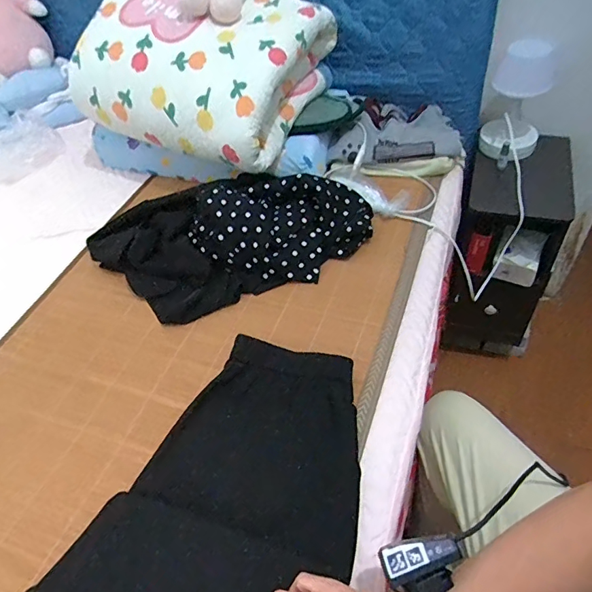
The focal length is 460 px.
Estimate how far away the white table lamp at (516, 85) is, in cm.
95.6
